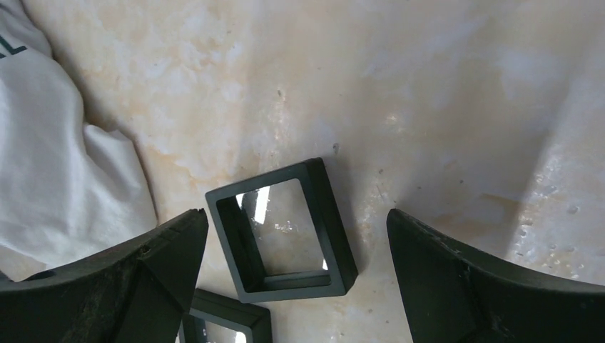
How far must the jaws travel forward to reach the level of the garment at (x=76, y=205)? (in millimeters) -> I'd say 42mm.
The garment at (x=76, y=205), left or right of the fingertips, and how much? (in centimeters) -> Estimate: 16cm to the left.
